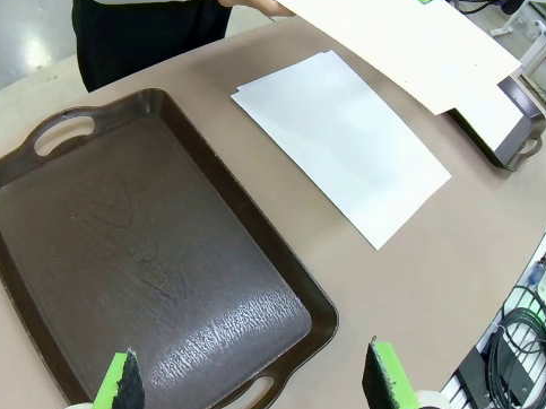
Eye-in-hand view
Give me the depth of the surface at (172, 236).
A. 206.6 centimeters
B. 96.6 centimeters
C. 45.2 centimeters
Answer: C.
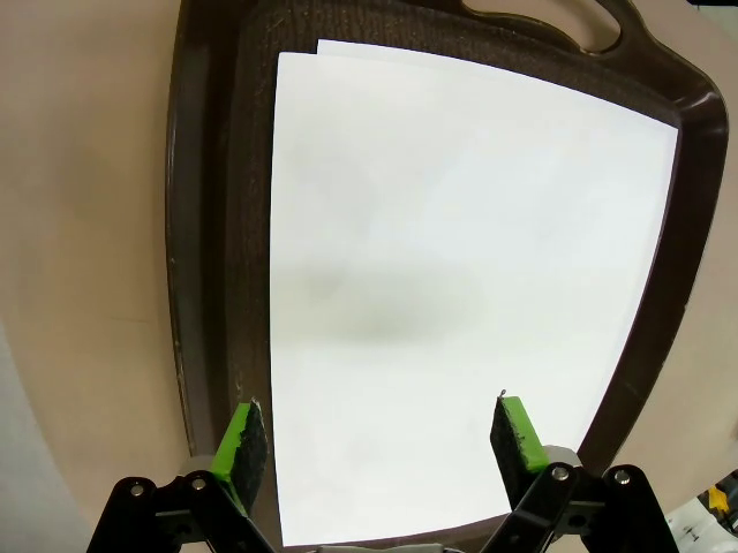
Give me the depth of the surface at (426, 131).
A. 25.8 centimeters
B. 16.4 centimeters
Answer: B.
